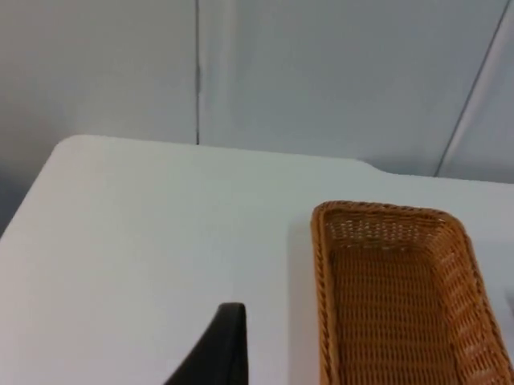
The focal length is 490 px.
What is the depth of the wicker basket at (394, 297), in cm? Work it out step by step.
Real size ~ 18.2 cm
Opposite edges: (316, 293), (486, 293)
Size in pixels = 486 - 316 = 170 px
Distance from the camera = focal length * real size / size in pixels = 490 * 18.2 / 170 = 52.5 cm
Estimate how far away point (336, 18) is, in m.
0.64
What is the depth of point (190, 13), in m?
0.64
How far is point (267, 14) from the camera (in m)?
0.64
